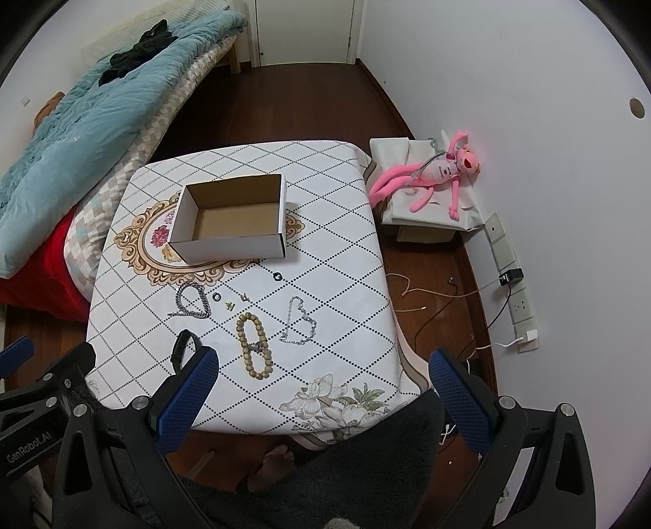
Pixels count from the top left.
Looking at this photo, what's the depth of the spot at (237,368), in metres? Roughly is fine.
The spot at (237,368) sits about 0.32 m away.

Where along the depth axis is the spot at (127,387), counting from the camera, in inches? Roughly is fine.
11 in from the camera.

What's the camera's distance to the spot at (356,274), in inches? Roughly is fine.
It's roughly 15 in from the lens.

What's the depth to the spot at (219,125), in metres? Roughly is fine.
The spot at (219,125) sits about 1.17 m away.

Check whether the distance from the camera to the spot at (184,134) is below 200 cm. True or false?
true

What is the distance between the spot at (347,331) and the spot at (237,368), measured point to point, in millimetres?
The distance is about 166 mm.

